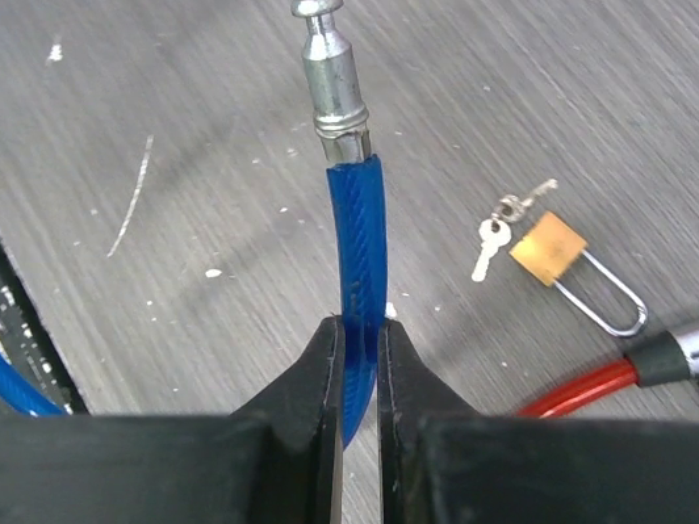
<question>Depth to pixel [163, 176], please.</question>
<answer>approximately 32.2 cm</answer>
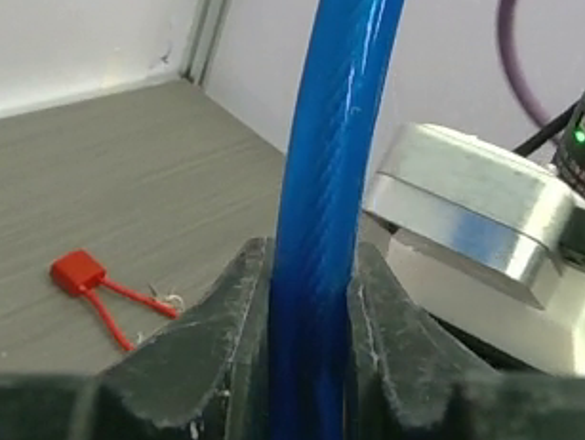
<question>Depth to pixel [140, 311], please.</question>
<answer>approximately 62.5 cm</answer>
